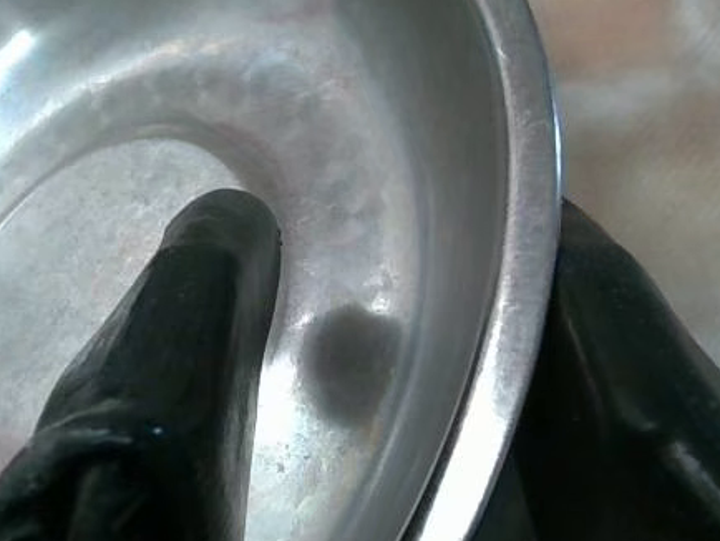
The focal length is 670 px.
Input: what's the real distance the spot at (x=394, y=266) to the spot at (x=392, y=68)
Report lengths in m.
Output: 0.036
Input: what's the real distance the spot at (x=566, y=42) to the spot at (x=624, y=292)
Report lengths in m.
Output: 0.079
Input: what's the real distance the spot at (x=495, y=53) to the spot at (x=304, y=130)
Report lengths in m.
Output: 0.057
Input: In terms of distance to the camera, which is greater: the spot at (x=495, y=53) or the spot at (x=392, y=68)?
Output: spot at (x=392, y=68)
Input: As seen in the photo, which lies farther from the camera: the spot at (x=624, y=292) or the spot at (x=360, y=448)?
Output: spot at (x=360, y=448)
